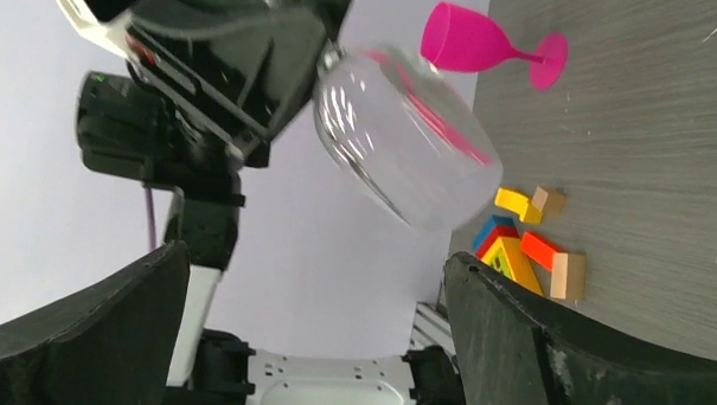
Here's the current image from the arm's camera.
Work out whether the point at (405, 136) or the spot at pixel (268, 104) is the more distant one.
Answer:
The spot at pixel (268, 104).
Which is nearest the camera out of the spot at pixel (326, 272) and the spot at pixel (352, 155)?
Answer:
The spot at pixel (352, 155).
How far does the spot at pixel (396, 158) lie from the point of view of this shot (mm)?
Answer:
235 mm.
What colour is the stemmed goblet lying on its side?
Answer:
The goblet is bright pink.
Guess how far the spot at pixel (165, 74) is from the lens. Measure in mm.
Answer:
277 mm.
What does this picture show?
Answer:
A robot arm's gripper holds a clear glass above a table where a pink goblet and some small blocks lie, with another pair of dark gripper fingers in the foreground.
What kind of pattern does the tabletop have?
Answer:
The tabletop has a streaky, wood-grain pattern.
